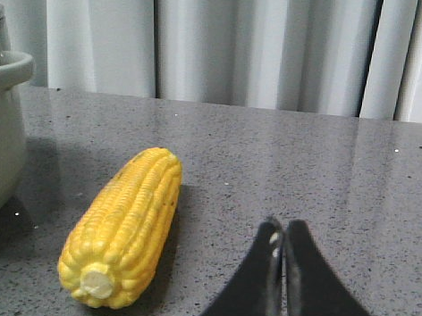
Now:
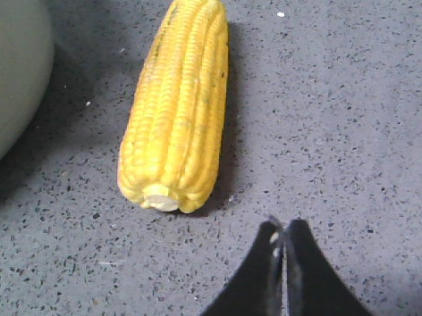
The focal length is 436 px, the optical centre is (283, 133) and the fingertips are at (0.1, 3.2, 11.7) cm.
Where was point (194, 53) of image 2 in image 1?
[152, 178]
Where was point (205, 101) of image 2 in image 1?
[155, 209]
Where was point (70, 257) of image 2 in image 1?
out of view
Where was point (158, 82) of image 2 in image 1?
[118, 190]
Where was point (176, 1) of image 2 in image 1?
[143, 151]
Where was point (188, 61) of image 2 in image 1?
[146, 181]
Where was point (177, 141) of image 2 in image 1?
[126, 226]
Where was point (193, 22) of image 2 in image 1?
[155, 162]
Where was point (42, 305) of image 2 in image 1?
out of view
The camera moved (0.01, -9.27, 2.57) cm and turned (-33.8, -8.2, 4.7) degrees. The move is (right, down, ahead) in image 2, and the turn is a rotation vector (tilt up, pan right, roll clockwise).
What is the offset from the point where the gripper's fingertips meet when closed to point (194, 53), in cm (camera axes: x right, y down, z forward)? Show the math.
Match in image 1: (152, 178)
Lens distortion: small
Without the rotation = (152, 178) rotated by (33.8, 8.2, -4.7) degrees = (201, -85)
Disparity in y = -85 - 53 = -138 px
Pixels from centre = -85 - 133 = -218 px
Depth = (focal length * move down - pixels from centre * move ahead) / disparity = (436 * (-9.27) - (-218) * 2.57) / (-138) = (-4041.72 - (-560.26)) / (-138) = -3481.46 / (-138) = 25.2 cm
Right of the camera = (x - centre x) * depth / focal length = (194 - 283) * 25.2 / 436 = -5.1 cm
Down from the camera = (y - centre y) * depth / focal length = (53 - 133) * 25.2 / 436 = -4.6 cm
Offset = (right, down, depth) - fingertips = (-5.1, -4.6, 25.2) - (0.1, 3.2, 11.7) = (-5.2, -7.8, 13.5) cm
Between the fingers? no
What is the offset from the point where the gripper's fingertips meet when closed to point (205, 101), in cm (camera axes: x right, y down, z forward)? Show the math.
Match in image 1: (155, 209)
Lens distortion: small
Without the rotation = (155, 209) rotated by (33.8, 8.2, -4.7) degrees = (211, -50)
Disparity in y = -50 - 101 = -151 px
Pixels from centre = -50 - 133 = -183 px
Depth = (focal length * move down - pixels from centre * move ahead) / disparity = (436 * (-9.27) - (-183) * 2.57) / (-151) = (-4041.72 - (-470.31)) / (-151) = -3571.41 / (-151) = 23.7 cm
Right of the camera = (x - centre x) * depth / focal length = (205 - 283) * 23.7 / 436 = -4.2 cm
Down from the camera = (y - centre y) * depth / focal length = (101 - 133) * 23.7 / 436 = -1.7 cm
Offset = (right, down, depth) - fingertips = (-4.2, -1.7, 23.7) - (0.1, 3.2, 11.7) = (-4.3, -4.9, 12.0) cm
Between the fingers? no
